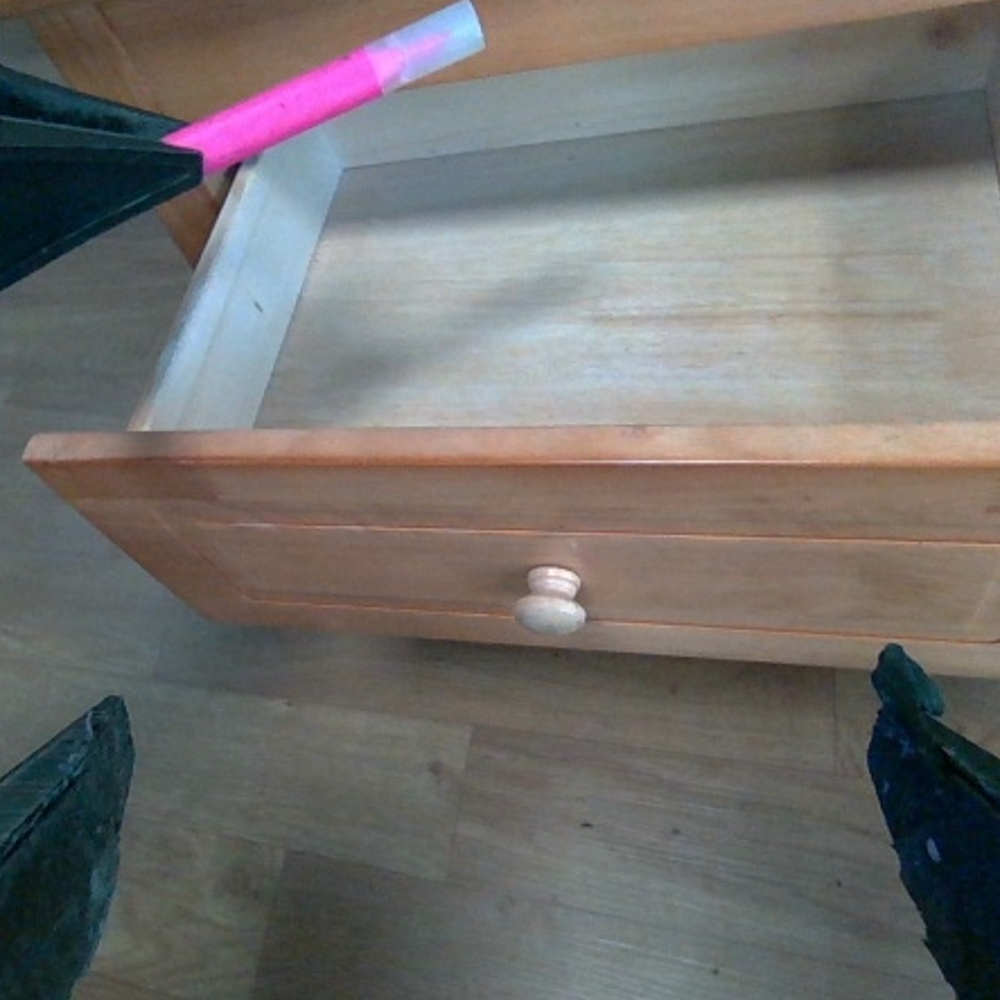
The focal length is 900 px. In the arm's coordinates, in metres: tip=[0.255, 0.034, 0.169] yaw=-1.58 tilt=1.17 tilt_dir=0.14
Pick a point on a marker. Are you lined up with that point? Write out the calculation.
Marker: at (330, 84)
Where the gripper would land if lowered straight down: below the picture
Gap right in the picture ~ -0.048 m
Gap up in the picture ~ 0.225 m
Picture right, in the arm's axes = (cos(yaw), sin(yaw)) = (cos(-1.58), sin(-1.58)) = (-0.009, -1.000)
Picture up, in the arm's axes = (-sin(yaw), cos(yaw)) = (1.000, -0.009)
Move = gap right * picture right + gap up * picture up = -0.048 * (-0.009, -1.000) + 0.225 * (1.000, -0.009) = (0.225, 0.046) m
Target = tip + move = (0.255, 0.034) + (0.225, 0.046) = (0.480, 0.080) m
Length of the move = sqrt(0.225**2 + 0.046**2) = 0.230 m
Lined up (within 0.02 m)? 0.230 >= 0.02, so no
